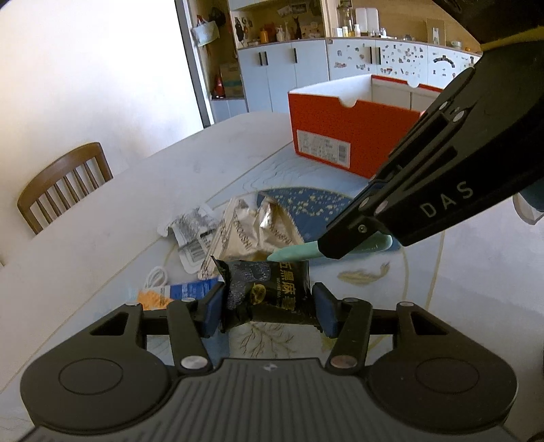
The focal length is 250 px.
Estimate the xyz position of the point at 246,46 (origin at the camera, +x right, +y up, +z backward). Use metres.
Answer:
(-0.247, 1.895, -2.182)

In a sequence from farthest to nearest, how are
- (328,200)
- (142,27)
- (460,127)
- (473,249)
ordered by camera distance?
1. (142,27)
2. (328,200)
3. (473,249)
4. (460,127)

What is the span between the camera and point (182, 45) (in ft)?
3.35

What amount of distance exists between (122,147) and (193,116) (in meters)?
0.44

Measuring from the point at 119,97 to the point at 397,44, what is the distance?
5.971ft

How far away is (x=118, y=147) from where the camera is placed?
990 mm

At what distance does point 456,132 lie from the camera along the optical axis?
2.83 inches

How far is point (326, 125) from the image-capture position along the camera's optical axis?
0.34 m

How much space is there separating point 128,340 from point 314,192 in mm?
291

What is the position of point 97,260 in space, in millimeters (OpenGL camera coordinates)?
(-227, -46, -275)

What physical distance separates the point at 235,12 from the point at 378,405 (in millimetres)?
2937

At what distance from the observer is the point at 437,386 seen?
42mm

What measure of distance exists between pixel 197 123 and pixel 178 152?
3.033ft

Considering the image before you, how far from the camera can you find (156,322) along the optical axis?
0.09 m

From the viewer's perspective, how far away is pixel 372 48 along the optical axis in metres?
1.46

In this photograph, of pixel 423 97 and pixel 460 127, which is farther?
pixel 423 97

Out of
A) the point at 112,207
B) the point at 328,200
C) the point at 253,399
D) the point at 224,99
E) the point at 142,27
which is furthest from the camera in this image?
the point at 224,99

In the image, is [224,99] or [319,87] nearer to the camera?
[319,87]

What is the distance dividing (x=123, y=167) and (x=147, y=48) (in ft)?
1.98

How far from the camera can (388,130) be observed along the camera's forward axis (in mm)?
271

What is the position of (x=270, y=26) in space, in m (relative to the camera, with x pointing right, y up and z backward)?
(0.003, 2.088, -2.060)

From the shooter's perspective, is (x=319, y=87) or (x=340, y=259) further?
(x=319, y=87)

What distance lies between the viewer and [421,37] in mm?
1333
